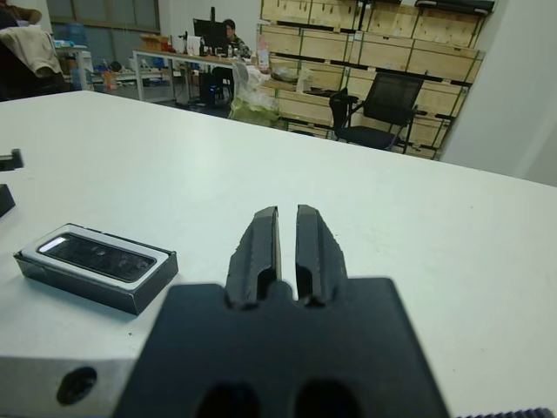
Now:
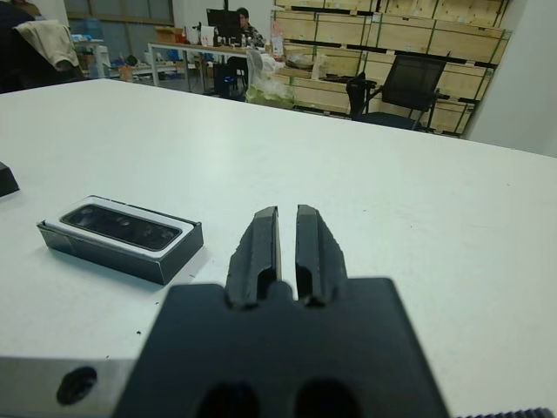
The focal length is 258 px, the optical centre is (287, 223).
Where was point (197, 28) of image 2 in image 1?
[184, 37]
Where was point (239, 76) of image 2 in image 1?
[225, 85]
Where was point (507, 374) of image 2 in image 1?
[455, 397]
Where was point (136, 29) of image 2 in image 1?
[121, 35]
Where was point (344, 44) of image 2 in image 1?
[327, 60]
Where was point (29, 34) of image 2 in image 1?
[9, 40]
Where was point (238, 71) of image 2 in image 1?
[224, 81]
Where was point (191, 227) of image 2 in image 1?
[166, 256]
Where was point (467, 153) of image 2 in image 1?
[437, 175]
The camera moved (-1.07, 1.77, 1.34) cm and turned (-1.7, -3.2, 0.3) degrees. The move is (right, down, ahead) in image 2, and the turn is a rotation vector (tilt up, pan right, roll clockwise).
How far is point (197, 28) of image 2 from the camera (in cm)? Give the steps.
Same point in image 1: (184, 37)
Lens distortion: small
With the camera's turn undone = (184, 37) rotated by (1.7, 3.2, -0.3) degrees = (197, 30)
Shift in y = 30 - 28 = 2 px, too small to triangulate
Estimated depth: about 320.5 cm
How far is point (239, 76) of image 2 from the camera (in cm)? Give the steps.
Same point in image 1: (225, 85)
Lens distortion: small
With the camera's turn undone = (225, 85) rotated by (1.7, 3.2, -0.3) degrees = (238, 77)
Shift in x = 238 - 239 = -1 px, too small to triangulate
Estimated depth: about 344.0 cm
